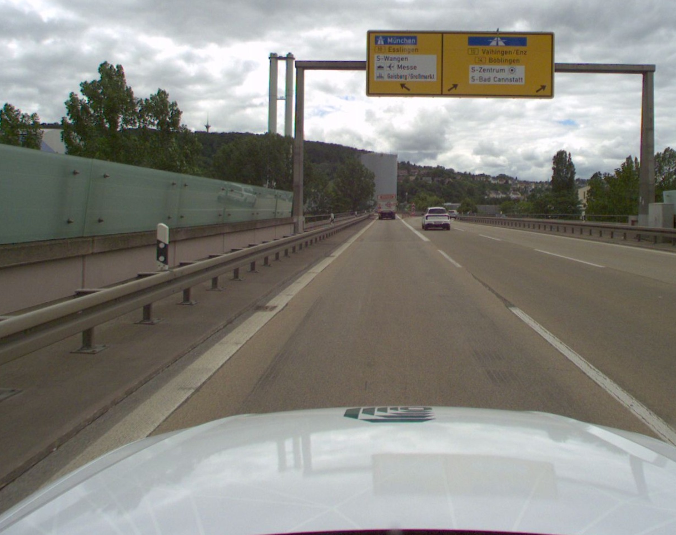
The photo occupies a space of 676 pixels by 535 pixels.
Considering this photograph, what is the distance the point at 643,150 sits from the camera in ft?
72.2

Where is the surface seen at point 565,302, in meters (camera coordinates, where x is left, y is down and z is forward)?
(-3.57, 0.53, 8.27)

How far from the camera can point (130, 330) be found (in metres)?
6.72

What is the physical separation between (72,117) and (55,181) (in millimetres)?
23750

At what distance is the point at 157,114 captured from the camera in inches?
1043

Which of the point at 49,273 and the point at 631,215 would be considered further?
the point at 631,215

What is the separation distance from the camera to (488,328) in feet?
22.2

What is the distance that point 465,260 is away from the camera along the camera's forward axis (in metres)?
15.3

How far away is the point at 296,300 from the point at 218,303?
1230mm

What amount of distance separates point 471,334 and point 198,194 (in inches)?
272

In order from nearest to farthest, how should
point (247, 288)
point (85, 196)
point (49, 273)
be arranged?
1. point (49, 273)
2. point (85, 196)
3. point (247, 288)

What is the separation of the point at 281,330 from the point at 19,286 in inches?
113

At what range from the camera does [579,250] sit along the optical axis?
18.5 metres

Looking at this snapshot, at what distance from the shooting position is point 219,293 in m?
9.46

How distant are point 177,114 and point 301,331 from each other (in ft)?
74.5

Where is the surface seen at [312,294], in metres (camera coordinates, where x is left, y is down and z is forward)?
(0.41, 0.44, 9.64)

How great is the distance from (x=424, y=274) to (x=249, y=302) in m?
5.00

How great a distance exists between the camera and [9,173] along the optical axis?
18.9ft

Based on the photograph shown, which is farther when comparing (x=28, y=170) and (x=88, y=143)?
(x=88, y=143)

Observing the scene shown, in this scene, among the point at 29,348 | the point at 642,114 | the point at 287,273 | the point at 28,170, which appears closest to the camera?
the point at 29,348

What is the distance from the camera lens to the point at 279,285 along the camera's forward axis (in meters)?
10.7

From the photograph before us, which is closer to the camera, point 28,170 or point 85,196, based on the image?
point 28,170

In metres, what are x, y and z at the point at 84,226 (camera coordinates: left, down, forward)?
(3.27, -0.56, 7.32)
